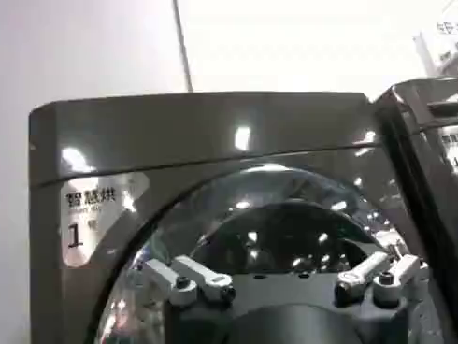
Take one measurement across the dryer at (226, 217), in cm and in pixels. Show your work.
True span ≈ 63.0 cm
Opposite edges: (30, 218), (408, 217)
Span in pixels = √((408 − 30)² + (218 − 217)²) = 378 px
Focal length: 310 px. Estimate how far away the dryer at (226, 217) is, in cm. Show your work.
Distance = focal length × true span / span in pixels = 310 × 63.0 / 378 = 51.7 cm
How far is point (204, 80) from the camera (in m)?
1.415
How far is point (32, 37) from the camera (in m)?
1.198
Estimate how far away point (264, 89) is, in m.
1.506
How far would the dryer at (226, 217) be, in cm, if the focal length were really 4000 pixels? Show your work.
Distance = focal length × true span / span in pixels = 4000 × 63.0 / 378 = 666.7 cm
